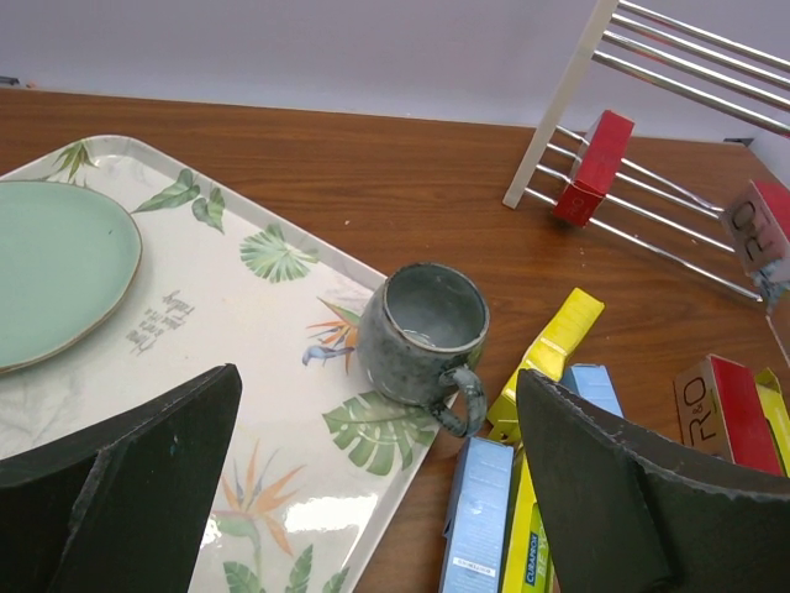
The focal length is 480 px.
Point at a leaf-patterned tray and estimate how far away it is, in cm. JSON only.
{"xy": [237, 287], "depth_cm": 42.1}
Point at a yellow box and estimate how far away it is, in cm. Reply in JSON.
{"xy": [569, 326], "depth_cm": 42.1}
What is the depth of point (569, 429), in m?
0.10
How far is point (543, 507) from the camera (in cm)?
12.1
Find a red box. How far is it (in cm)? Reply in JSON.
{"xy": [596, 167], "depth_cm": 52.4}
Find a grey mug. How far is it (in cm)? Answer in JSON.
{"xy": [424, 324], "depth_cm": 40.9}
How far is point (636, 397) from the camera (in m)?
0.44
